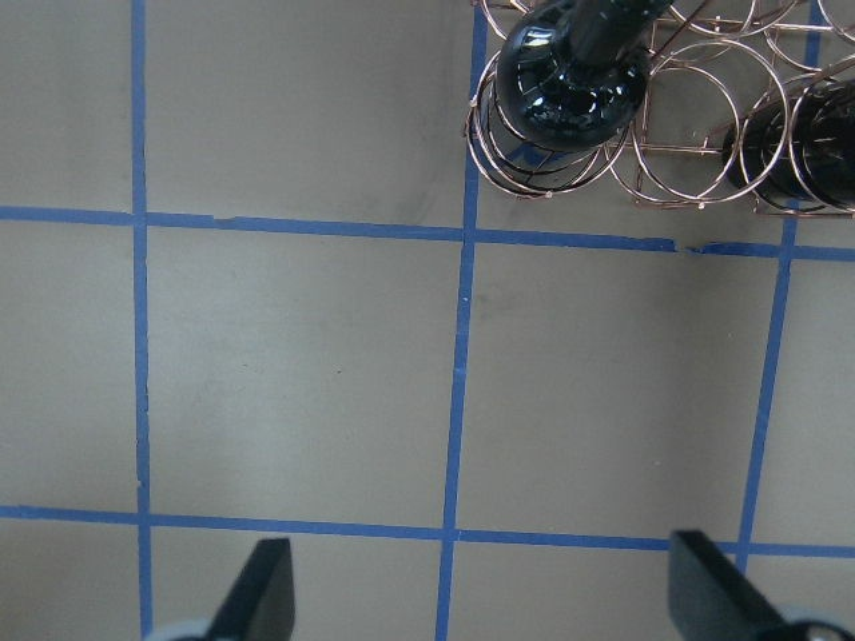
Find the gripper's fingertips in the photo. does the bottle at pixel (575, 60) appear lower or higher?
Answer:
higher
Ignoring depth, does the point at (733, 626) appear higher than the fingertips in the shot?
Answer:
no
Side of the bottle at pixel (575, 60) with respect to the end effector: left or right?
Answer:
right
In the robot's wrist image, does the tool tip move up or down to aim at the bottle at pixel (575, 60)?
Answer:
up
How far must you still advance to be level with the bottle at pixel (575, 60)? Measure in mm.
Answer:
approximately 105 millimeters
